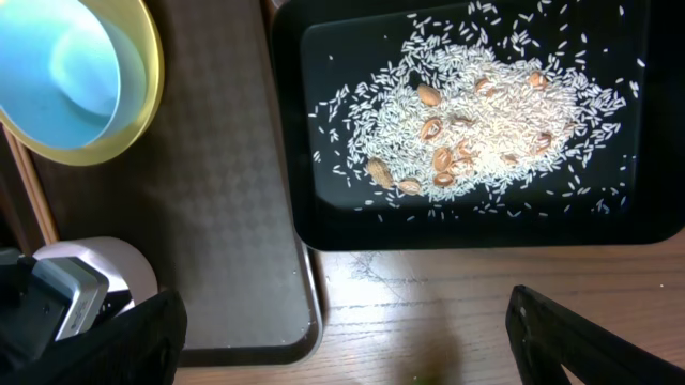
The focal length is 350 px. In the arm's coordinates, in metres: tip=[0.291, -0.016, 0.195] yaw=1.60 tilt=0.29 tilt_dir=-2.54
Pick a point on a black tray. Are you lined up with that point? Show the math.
Black tray: at (358, 30)
Spot straight below the gripper: (379, 186)
Offset right in the image ≈ -0.019 m
Offset up in the image ≈ 0.125 m
Image right, in the arm's axes = (cos(yaw), sin(yaw)) = (cos(1.60), sin(1.60)) = (-0.029, 1.000)
Image up, in the arm's axes = (-sin(yaw), cos(yaw)) = (-1.000, -0.029)
Move = offset right × image right + offset up × image up = -0.019 × (-0.029, 1.000) + 0.125 × (-1.000, -0.029) = (-0.124, -0.023) m
Goal = tip + move = (0.291, -0.016) + (-0.124, -0.023) = (0.167, -0.039) m
Distance to move = √((-0.124)² + (-0.023)²) = 0.126 m
Lined up (within 0.02 m)? 0.126 ≥ 0.02, so no
